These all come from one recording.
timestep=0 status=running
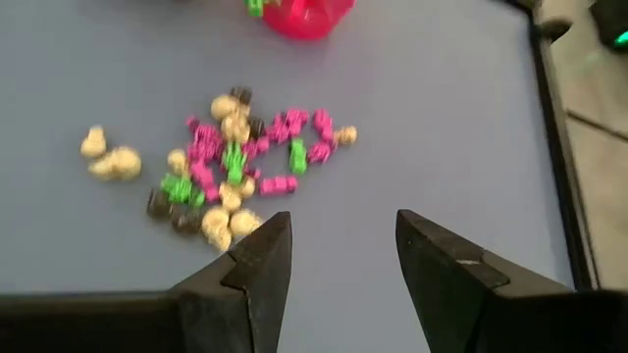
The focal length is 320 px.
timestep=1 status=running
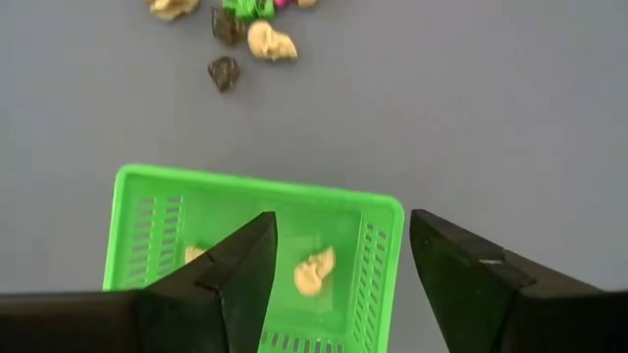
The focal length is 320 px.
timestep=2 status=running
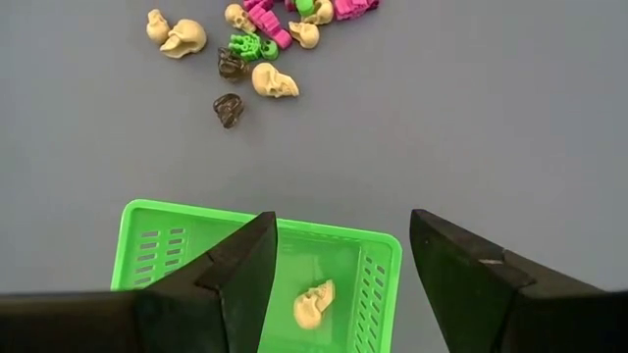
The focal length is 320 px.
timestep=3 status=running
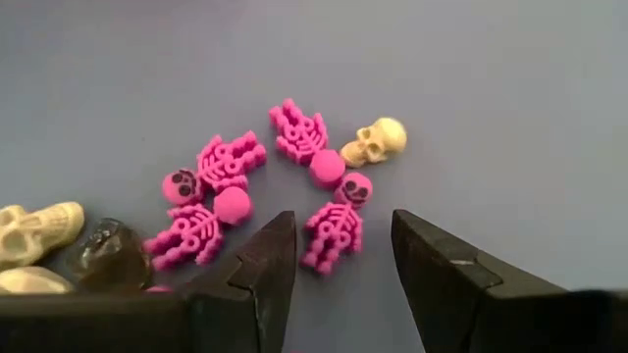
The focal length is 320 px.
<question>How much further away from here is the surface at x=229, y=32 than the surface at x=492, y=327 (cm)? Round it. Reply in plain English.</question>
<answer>The additional distance from the camera to the surface at x=229, y=32, beyond the surface at x=492, y=327, is 7 cm.</answer>
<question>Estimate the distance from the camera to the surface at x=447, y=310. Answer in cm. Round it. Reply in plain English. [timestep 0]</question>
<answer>The z-distance from the camera to the surface at x=447, y=310 is 7 cm.</answer>
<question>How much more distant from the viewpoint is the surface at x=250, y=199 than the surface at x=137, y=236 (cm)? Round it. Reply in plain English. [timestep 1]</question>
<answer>The camera's distance to the surface at x=250, y=199 is greater than its distance to the surface at x=137, y=236 by 3 cm.</answer>
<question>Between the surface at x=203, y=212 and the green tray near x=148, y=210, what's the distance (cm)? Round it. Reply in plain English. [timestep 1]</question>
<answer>The distance separating the surface at x=203, y=212 and the green tray near x=148, y=210 is roughly 4 cm.</answer>
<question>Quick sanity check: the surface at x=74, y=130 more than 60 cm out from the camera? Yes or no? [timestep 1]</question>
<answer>No</answer>
